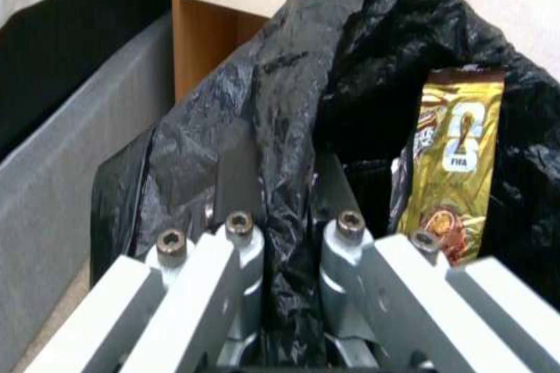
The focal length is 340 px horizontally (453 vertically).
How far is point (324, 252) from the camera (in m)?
0.10
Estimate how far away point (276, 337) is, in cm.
9.7
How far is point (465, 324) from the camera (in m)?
0.06
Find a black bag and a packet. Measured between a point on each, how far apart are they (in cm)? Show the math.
Black bag: pixel (419, 26), depth ≈ 16.7 cm
Packet: pixel (460, 103), depth ≈ 18.4 cm
Gap in the image plane ≈ 4.2 cm
Depth gap = 18.4 − 16.7 = 1.7 cm
Straight-line distance = √(gap in the image plane² + depth gap²) = √(4.2² + 1.7²) = 4.5 cm
